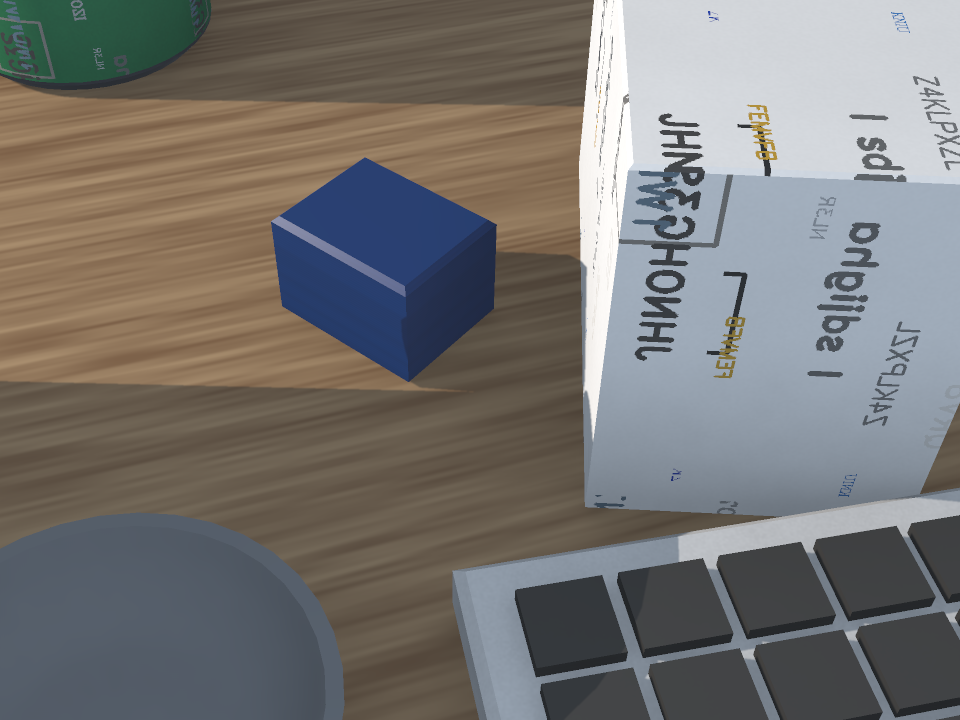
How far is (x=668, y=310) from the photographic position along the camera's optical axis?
0.691 ft

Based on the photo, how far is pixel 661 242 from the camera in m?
0.200

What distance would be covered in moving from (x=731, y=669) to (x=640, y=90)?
98 millimetres

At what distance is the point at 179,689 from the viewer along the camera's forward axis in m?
0.216

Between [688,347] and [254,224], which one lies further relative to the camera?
[254,224]

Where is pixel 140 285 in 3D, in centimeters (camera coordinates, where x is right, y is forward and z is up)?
(-8.2, 29.6, 1.8)

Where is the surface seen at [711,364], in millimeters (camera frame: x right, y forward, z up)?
(41, 219, -1)

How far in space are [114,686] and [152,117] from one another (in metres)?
0.183

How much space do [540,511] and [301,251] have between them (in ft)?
0.257

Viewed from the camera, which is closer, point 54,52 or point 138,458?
point 138,458

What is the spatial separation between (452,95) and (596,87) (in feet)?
0.297

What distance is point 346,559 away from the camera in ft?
0.791

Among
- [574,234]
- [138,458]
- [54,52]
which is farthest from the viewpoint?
[54,52]

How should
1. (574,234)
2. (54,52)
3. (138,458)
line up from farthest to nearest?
(54,52) > (574,234) > (138,458)

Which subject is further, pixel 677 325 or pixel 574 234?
pixel 574 234

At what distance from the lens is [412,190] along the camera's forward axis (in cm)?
27.8

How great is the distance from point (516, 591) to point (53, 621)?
0.084 m

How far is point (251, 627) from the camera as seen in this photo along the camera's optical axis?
0.718 ft

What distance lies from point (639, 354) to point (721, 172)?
1.62 inches

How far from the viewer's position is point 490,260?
27.8 centimetres

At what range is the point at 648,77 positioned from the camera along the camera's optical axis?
207 millimetres

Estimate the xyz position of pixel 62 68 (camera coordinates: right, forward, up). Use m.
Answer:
(-0.118, 0.345, 0.082)

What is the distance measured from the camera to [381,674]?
0.223m
